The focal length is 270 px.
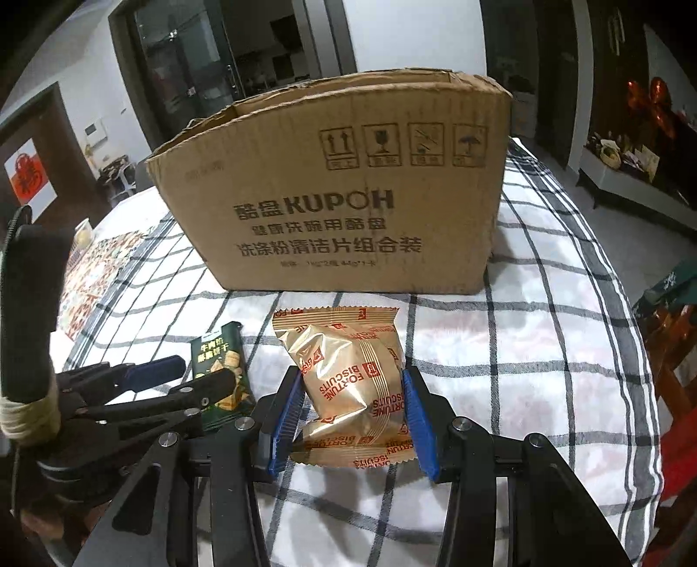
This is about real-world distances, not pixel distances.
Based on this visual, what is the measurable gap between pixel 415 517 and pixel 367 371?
9.7 cm

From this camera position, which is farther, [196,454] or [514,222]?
[514,222]

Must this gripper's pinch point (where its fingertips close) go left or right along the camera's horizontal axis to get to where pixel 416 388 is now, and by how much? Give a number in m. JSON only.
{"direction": "right", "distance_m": 0.024}

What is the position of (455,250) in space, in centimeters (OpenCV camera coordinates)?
(6.6, -3.2, 16.2)

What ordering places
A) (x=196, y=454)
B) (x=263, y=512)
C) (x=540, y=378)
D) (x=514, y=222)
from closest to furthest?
1. (x=196, y=454)
2. (x=263, y=512)
3. (x=540, y=378)
4. (x=514, y=222)

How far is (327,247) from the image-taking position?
0.18 metres

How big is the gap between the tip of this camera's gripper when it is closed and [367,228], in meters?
0.09

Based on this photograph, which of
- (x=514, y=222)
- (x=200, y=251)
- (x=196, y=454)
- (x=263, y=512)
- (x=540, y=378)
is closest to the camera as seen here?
(x=196, y=454)

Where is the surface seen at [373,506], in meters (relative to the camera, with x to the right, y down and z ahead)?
(0.012, 0.115, 0.118)

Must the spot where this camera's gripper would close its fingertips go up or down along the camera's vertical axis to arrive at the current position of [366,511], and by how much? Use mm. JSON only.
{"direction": "down", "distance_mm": 82}

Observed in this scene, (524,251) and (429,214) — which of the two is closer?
(429,214)

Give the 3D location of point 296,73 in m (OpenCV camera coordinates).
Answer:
(-0.736, -3.004, 2.569)

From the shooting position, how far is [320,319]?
0.12m

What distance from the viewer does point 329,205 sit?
5.88 inches

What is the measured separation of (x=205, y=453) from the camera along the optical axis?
6.5cm

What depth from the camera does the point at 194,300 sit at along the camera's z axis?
0.820 feet

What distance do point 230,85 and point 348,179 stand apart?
1651 millimetres

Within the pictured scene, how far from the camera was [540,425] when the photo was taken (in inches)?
4.89

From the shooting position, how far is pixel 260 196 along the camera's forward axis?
150 mm

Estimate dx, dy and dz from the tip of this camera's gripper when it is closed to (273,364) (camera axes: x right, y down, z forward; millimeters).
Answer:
(-59, 11, 60)

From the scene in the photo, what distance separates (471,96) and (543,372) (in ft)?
0.56

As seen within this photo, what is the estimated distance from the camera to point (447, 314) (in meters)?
0.19

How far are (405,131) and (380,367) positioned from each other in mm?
107

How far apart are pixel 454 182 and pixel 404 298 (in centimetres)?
10.4

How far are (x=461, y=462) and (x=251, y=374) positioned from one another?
0.537 ft

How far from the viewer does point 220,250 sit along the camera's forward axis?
196 millimetres

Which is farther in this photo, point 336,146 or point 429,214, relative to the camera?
point 429,214
